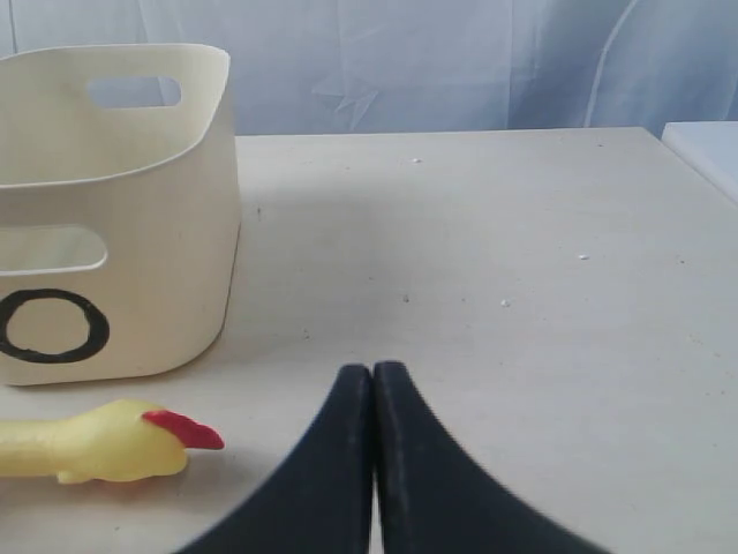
Input: Fingertips: closer than 51 centimeters to the rubber chicken?
Output: yes
